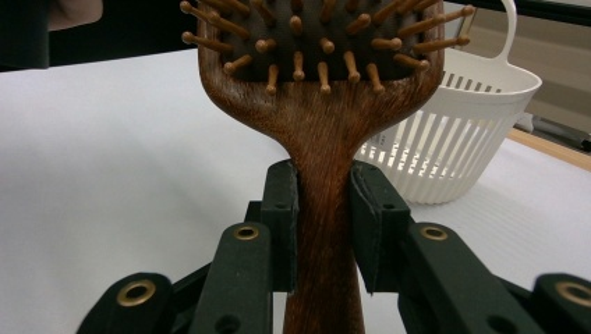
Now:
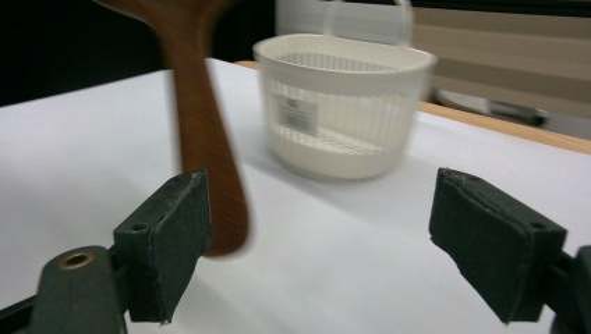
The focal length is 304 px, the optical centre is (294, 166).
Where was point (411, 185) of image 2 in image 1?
[480, 218]
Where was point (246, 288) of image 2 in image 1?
hidden
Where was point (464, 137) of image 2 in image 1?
[536, 166]
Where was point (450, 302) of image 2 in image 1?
out of view
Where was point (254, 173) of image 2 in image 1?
hidden
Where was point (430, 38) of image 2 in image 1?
[483, 43]
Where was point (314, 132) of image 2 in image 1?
[382, 146]
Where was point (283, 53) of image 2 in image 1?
hidden
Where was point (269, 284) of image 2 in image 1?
hidden
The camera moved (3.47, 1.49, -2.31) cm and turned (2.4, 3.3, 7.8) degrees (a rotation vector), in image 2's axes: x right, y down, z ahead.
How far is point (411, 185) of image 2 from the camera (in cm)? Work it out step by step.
Same point in image 1: (480, 218)
Lens distortion: small
Without the rotation = (480, 218) rotated by (-2.4, -3.3, -7.8) degrees = (464, 205)
Disparity in x = 464 − 411 = 53 px
Pixels from centre = 464 − 294 = 170 px
Depth = (focal length × move right − pixels from centre × move ahead) / disparity = (304 × 3.47 − 170 × (-2.31)) / 53 = (1054.88 − (-392.7)) / 53 = 1447.58 / 53 = 27.3 cm
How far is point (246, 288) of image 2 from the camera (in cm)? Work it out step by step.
Same point in image 1: hidden, so can't triangulate
Estimated depth ≈ 18.5 cm
